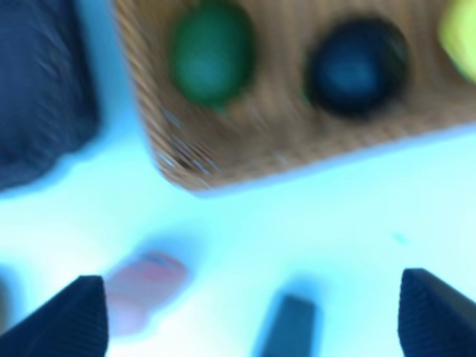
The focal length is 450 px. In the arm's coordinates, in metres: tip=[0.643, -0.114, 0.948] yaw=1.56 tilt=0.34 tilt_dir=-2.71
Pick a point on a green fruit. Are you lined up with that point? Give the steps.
Green fruit: at (212, 56)
Where the gripper would land: (286, 198)
Gap right in the picture: about -0.042 m
Gap up in the picture: about 0.095 m
Picture right, in the arm's axes = (cos(yaw), sin(yaw)) = (cos(1.56), sin(1.56)) = (0.011, 1.000)
Picture up, in the arm's axes = (-sin(yaw), cos(yaw)) = (-1.000, 0.011)
Move = gap right * picture right + gap up * picture up = -0.042 * (0.011, 1.000) + 0.095 * (-1.000, 0.011) = (-0.095, -0.041) m
New position = tip + move = (0.643, -0.114) + (-0.095, -0.041) = (0.548, -0.155) m
Length of the move = sqrt((-0.095)^2 + (-0.041)^2) = 0.103 m
Lined up (within 0.02 m)? 0.103 >= 0.02, so no
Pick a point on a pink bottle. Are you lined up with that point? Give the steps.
Pink bottle: at (145, 285)
Where the gripper would land: (286, 198)
Gap right in the picture: about -0.095 m
Gap up in the picture: about -0.056 m
Picture right, in the arm's axes = (cos(yaw), sin(yaw)) = (cos(1.56), sin(1.56)) = (0.011, 1.000)
Picture up, in the arm's axes = (-sin(yaw), cos(yaw)) = (-1.000, 0.011)
Move = gap right * picture right + gap up * picture up = -0.095 * (0.011, 1.000) + (-0.056) * (-1.000, 0.011) = (0.055, -0.096) m
New position = tip + move = (0.643, -0.114) + (0.055, -0.096) = (0.698, -0.210) m
Length of the move = sqrt(0.055^2 + (-0.096)^2) = 0.111 m
Lined up (within 0.02 m)? 0.111 >= 0.02, so no
